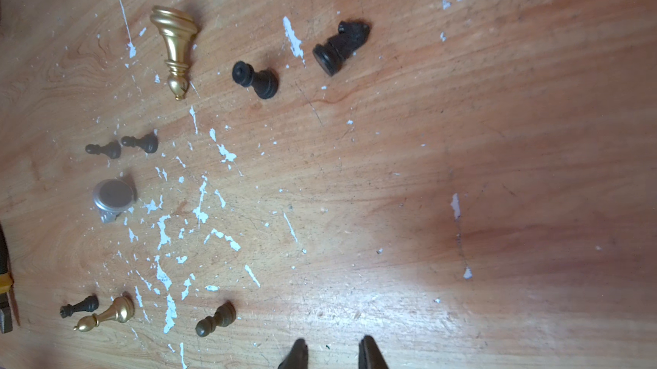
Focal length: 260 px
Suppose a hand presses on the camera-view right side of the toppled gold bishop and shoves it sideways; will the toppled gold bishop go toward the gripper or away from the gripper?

Away from the gripper

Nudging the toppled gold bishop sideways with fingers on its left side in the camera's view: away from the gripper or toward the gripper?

Toward the gripper

